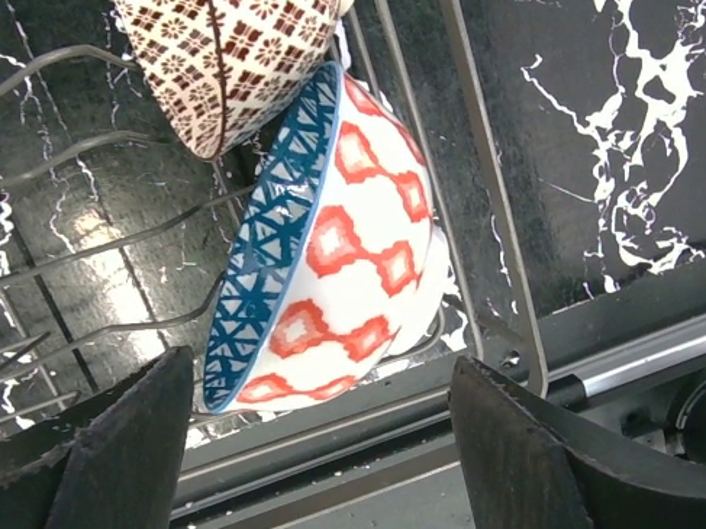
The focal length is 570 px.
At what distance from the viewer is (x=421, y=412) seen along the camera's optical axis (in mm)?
303

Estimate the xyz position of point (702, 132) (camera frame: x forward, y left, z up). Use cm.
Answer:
(28.6, -17.0, 6.4)

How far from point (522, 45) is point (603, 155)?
0.066 m

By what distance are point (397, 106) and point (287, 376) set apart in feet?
0.526

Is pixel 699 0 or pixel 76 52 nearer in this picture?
pixel 76 52

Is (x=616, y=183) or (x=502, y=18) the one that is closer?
(x=502, y=18)

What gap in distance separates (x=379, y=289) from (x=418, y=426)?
0.180 m

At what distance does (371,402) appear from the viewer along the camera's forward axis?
0.297 meters

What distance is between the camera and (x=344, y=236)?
139 mm

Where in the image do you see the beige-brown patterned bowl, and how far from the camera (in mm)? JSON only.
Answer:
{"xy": [218, 28], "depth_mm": 133}

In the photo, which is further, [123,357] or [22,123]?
[123,357]

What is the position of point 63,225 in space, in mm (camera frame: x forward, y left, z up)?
(257, 135, 18)

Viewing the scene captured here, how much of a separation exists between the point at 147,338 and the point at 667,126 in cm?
27.3

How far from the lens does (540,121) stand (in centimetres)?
27.5

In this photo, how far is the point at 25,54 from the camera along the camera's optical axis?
0.791ft

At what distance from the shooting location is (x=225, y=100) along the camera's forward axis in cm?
14.8

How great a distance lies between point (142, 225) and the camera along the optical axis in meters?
0.262

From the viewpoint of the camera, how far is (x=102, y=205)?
0.258 m
